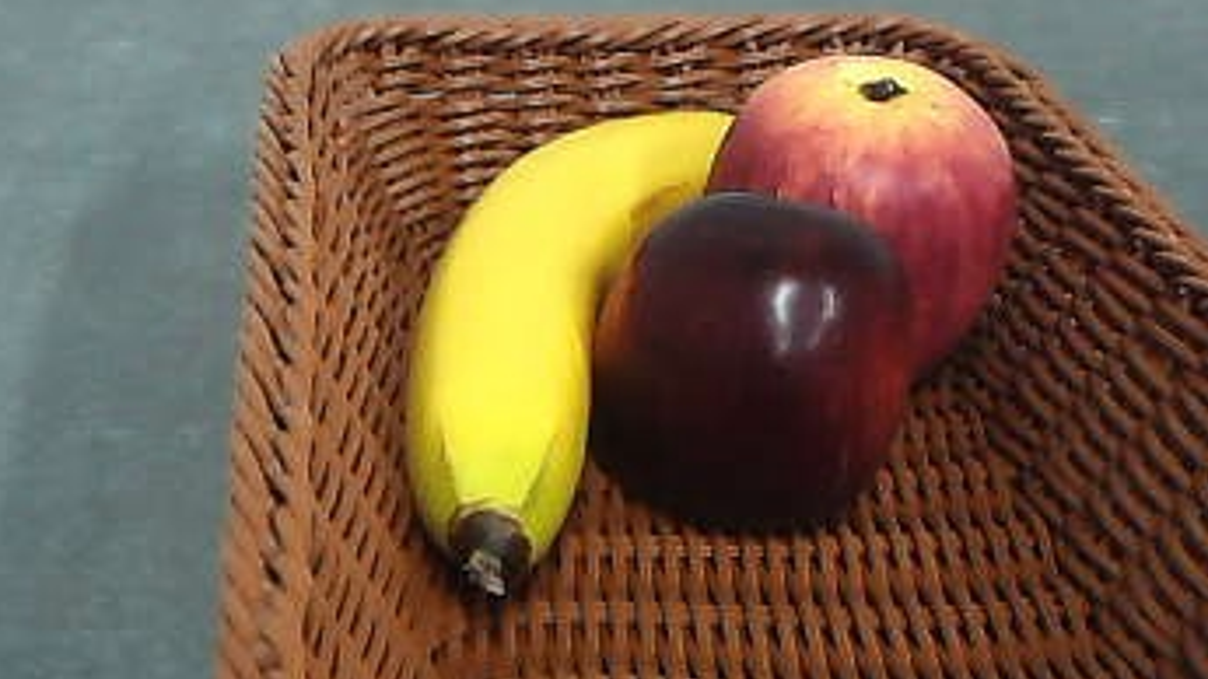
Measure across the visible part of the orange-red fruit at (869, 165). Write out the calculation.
Physical size ≈ 6.7 cm
Endpoints: (770, 78), (996, 277)
Size in the image = √((996 - 770)² + (277 - 78)²) = 301 px
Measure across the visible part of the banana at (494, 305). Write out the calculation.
Physical size ≈ 3.8 cm
Endpoints: (433, 279), (591, 346)
Size in the image = √((591 - 433)² + (346 - 279)²) = 172 px
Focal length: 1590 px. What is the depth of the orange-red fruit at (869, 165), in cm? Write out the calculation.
Distance = focal length · physical size / size in the image = 1590 · 6.7 / 301 = 35.4 cm
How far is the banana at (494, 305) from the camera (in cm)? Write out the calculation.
Distance = focal length · physical size / size in the image = 1590 · 3.8 / 172 = 35.1 cm
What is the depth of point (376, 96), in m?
0.42
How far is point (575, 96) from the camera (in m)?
0.43
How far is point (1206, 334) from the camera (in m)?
0.31
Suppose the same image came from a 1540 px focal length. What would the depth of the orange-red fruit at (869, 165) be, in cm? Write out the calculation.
Distance = focal length · physical size / size in the image = 1540 · 6.7 / 301 = 34.3 cm
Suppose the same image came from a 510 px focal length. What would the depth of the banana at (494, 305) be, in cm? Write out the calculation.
Distance = focal length · physical size / size in the image = 510 · 3.8 / 172 = 11.3 cm
